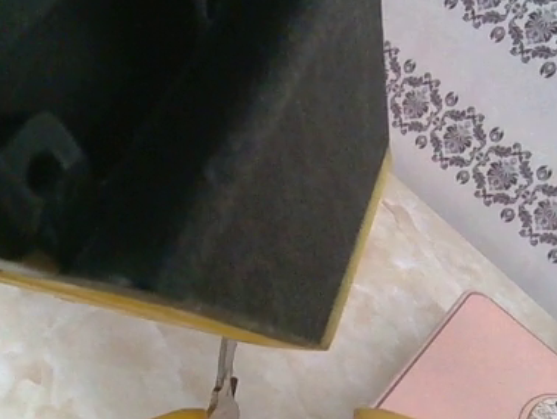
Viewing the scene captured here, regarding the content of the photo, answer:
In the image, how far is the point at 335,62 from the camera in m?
0.065

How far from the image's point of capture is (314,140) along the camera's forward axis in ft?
0.203

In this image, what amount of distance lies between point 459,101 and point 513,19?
0.299ft

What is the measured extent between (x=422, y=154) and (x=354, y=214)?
0.577 m

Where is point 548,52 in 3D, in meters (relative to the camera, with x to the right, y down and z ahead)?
(0.250, -0.145, 0.534)

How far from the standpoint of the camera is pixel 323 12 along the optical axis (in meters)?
0.062

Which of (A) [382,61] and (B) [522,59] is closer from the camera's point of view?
(A) [382,61]

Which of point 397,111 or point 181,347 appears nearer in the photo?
point 181,347

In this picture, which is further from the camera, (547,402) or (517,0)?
(517,0)

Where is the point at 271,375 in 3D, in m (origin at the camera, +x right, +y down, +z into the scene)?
(-0.004, 0.103, 0.360)

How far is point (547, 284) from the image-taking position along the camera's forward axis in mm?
570

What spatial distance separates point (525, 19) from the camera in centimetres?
54.2

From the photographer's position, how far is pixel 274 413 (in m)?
0.339

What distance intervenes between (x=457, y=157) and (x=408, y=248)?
132 mm

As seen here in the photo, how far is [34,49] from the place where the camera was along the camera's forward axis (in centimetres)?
3.8

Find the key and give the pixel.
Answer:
[226,406]

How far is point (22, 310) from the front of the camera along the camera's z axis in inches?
12.56

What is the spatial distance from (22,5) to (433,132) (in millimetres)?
614
